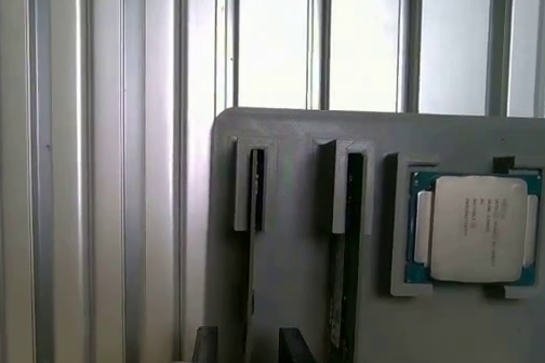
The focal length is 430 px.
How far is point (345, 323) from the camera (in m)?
0.163
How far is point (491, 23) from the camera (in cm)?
18.8
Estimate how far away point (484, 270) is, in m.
0.168
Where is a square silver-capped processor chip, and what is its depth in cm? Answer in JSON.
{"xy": [478, 229], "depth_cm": 16.7}
